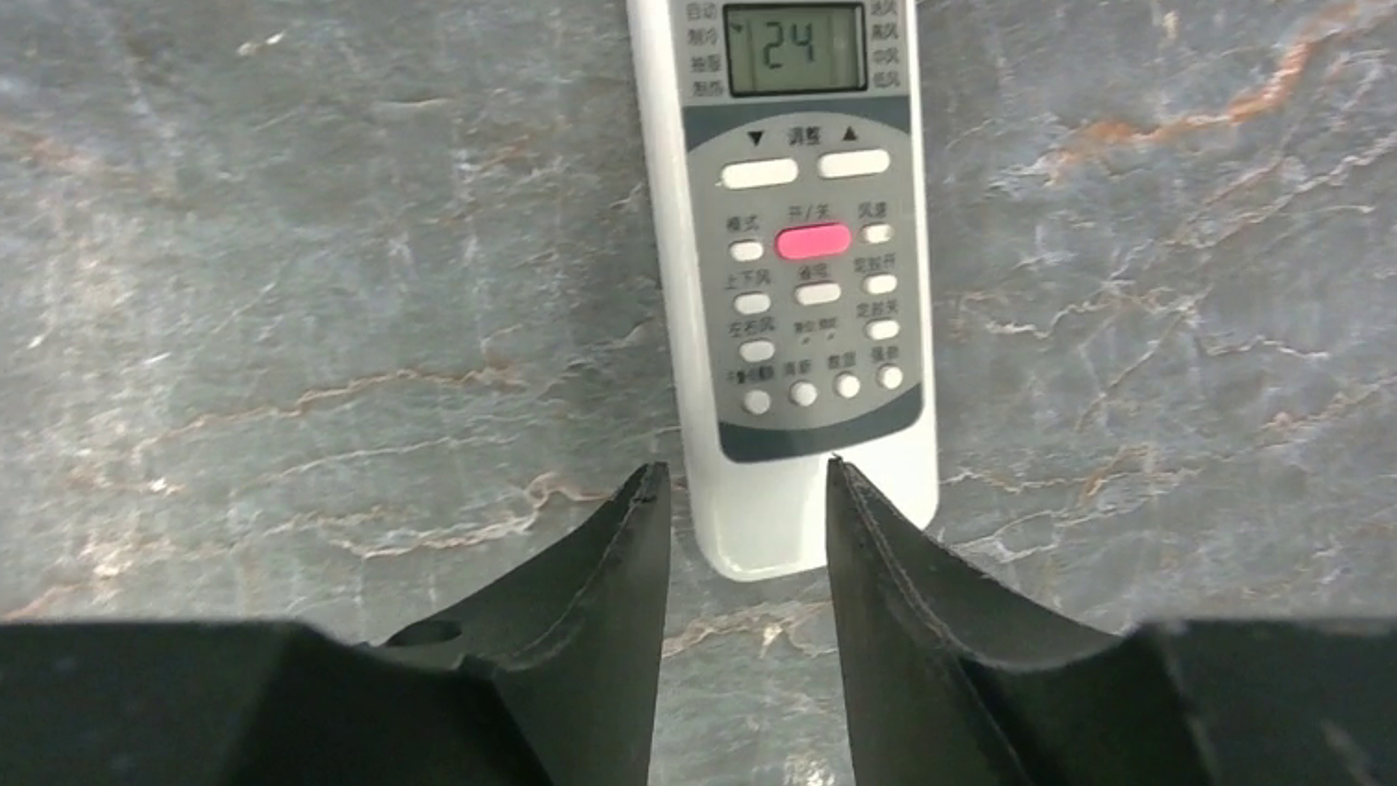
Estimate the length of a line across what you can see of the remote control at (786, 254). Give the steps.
Real size ≈ 5.4 cm
Opposite edges: (659, 261), (926, 248)
Size in the image = sqrt((926 - 659)^2 + (261 - 248)^2) = 267 px
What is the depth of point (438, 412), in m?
0.151
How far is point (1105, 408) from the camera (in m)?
0.207
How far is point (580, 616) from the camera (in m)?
0.079
